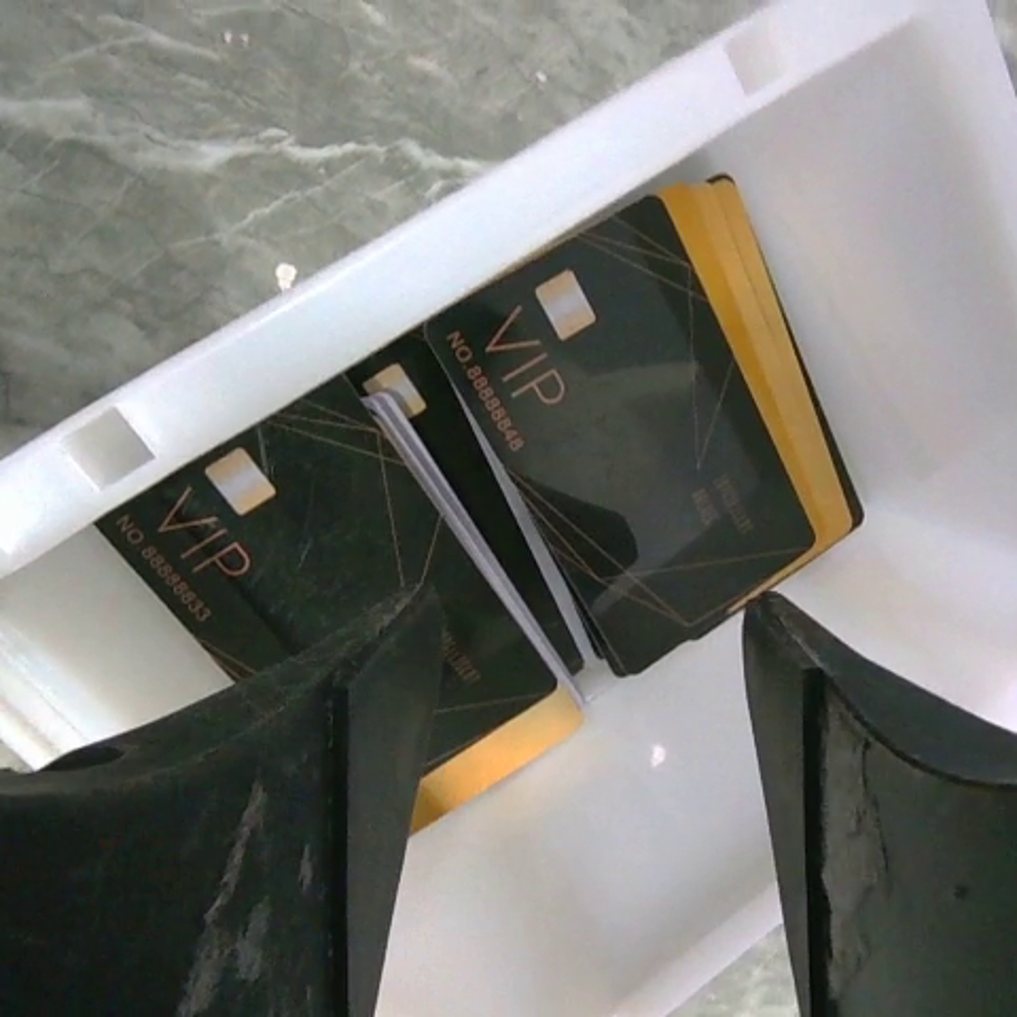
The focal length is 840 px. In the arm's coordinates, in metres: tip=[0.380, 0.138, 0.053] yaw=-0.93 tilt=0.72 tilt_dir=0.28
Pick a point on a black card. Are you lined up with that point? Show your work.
Black card: at (592, 365)
Spot straight below the gripper: (572, 557)
Offset right in the image ≈ 0.003 m
Offset up in the image ≈ 0.040 m
Image right, in the arm's axes = (cos(yaw), sin(yaw)) = (cos(-0.93), sin(-0.93)) = (0.598, -0.802)
Image up, in the arm's axes = (-sin(yaw), cos(yaw)) = (0.802, 0.598)
Move = offset right × image right + offset up × image up = 0.003 × (0.598, -0.802) + 0.040 × (0.802, 0.598) = (0.034, 0.022) m
New position = tip + move = (0.380, 0.138) + (0.034, 0.022) = (0.414, 0.160) m
Distance to move = √(0.034² + 0.022²) = 0.040 m
Lined up (within 0.02 m)? 0.040 ≥ 0.02, so no
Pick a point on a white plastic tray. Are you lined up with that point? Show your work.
White plastic tray: at (604, 880)
Spot straight below the gripper: (572, 557)
Offset right in the image ≈ 0.005 m
Offset up in the image ≈ -0.074 m
Image right, in the arm's axes = (cos(yaw), sin(yaw)) = (cos(-0.93), sin(-0.93)) = (0.598, -0.802)
Image up, in the arm's axes = (-sin(yaw), cos(yaw)) = (0.802, 0.598)
Move = offset right × image right + offset up × image up = 0.005 × (0.598, -0.802) + (-0.074) × (0.802, 0.598) = (-0.056, -0.048) m
New position = tip + move = (0.380, 0.138) + (-0.056, -0.048) = (0.324, 0.090) m
Distance to move = √((-0.056)² + (-0.048)²) = 0.074 m
Lined up (within 0.02 m)? 0.074 ≥ 0.02, so no
